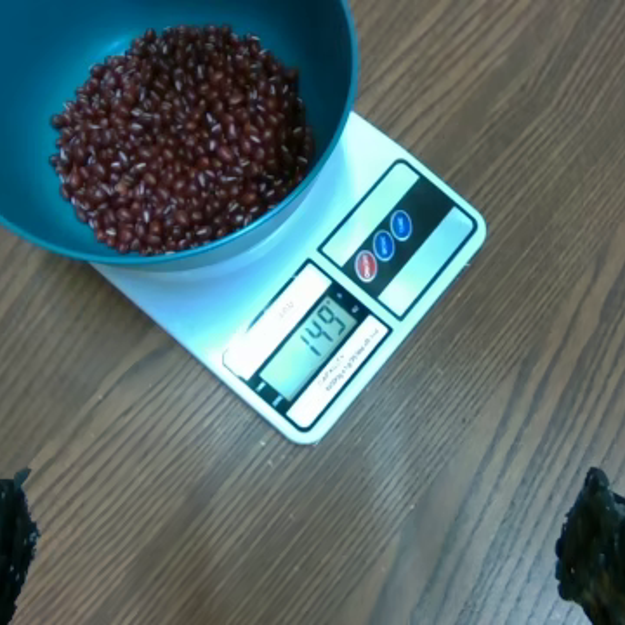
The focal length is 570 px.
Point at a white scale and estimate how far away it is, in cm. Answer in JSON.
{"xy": [292, 315], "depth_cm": 28.0}
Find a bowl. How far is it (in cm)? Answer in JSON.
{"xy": [21, 46], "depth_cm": 25.5}
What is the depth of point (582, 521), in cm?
9.6
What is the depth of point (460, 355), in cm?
29.3
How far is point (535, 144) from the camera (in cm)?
32.0
